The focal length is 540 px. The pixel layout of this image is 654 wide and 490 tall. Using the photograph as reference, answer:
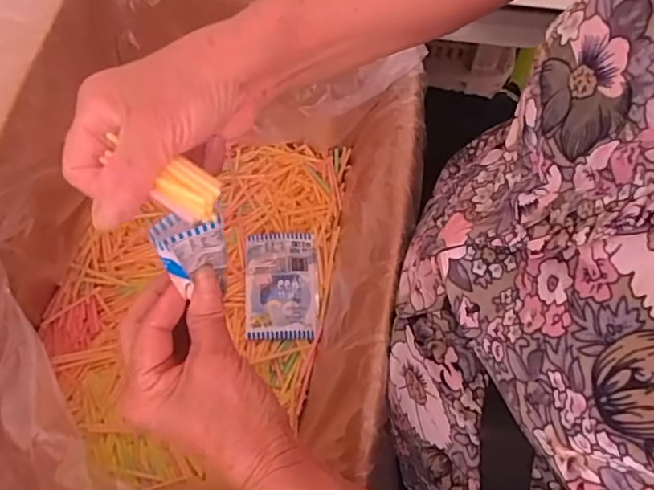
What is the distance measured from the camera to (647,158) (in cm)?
18.1

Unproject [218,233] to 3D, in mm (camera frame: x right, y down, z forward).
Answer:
(-60, -6, 297)

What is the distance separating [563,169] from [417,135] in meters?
0.183

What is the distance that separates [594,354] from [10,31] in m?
0.392

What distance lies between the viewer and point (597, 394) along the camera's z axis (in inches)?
7.12

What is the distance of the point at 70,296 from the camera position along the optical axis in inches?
20.23

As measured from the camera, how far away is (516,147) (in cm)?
28.1

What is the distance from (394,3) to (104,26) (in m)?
0.274

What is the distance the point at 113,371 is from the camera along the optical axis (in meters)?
0.499

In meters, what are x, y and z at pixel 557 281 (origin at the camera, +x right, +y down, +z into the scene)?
(0.091, 0.014, 0.212)

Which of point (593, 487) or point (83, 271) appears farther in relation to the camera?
point (83, 271)

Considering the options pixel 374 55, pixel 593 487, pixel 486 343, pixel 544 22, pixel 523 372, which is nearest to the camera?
pixel 593 487

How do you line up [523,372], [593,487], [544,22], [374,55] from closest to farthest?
[593,487] < [523,372] < [374,55] < [544,22]

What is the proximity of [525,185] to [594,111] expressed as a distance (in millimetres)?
49

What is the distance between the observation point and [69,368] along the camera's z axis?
0.492 m

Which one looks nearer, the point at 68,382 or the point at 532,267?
the point at 532,267

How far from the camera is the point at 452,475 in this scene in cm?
30.2

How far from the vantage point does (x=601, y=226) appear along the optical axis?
0.191 meters

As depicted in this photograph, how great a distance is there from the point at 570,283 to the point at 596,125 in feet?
0.219

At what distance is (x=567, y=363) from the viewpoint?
7.59 inches

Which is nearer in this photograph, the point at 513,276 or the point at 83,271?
the point at 513,276

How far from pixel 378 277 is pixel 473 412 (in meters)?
0.113

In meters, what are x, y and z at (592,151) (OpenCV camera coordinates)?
(0.106, -0.037, 0.215)
